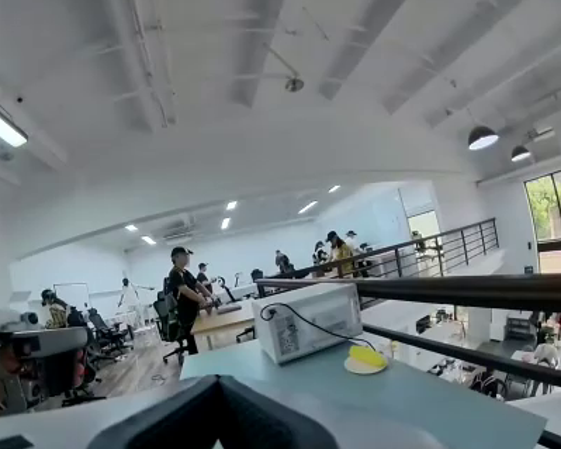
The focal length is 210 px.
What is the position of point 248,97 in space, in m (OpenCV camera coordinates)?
(-0.387, -1.854, 2.974)

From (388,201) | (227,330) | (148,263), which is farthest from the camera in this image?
(388,201)

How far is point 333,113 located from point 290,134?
1.105 meters

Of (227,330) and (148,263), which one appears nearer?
(227,330)

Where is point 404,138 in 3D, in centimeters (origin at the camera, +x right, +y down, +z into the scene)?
(261.0, -182.1, 437.8)

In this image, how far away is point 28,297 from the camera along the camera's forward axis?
1.530m

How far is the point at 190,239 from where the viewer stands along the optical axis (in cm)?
520.7

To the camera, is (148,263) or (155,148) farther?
(148,263)

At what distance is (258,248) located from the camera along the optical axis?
5.799m

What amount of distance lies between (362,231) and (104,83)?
649.1 centimetres

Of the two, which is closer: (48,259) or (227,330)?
(227,330)

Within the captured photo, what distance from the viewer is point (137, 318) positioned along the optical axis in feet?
12.996

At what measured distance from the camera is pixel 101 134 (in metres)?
2.137

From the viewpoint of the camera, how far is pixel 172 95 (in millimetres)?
2132

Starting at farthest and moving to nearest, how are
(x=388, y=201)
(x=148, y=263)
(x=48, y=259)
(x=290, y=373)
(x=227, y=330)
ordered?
(x=388, y=201)
(x=148, y=263)
(x=48, y=259)
(x=227, y=330)
(x=290, y=373)

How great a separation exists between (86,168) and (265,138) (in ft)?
8.263

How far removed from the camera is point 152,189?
2348mm

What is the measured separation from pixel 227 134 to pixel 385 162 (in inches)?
112.88

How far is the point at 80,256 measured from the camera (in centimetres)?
315.8

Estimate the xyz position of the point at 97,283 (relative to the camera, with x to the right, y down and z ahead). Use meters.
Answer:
(-4.050, 1.197, 3.505)

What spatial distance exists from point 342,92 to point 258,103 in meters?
1.516

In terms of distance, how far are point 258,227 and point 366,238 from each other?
311.5cm

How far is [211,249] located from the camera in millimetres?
5334
